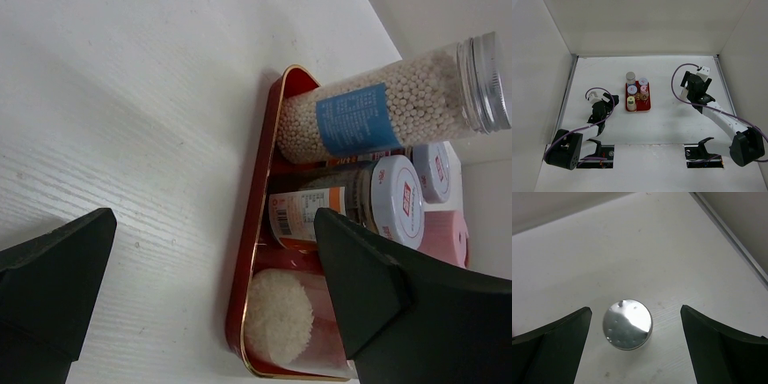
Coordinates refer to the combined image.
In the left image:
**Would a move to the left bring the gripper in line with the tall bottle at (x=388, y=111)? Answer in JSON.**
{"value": false}

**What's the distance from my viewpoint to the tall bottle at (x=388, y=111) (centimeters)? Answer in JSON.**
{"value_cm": 22.0}

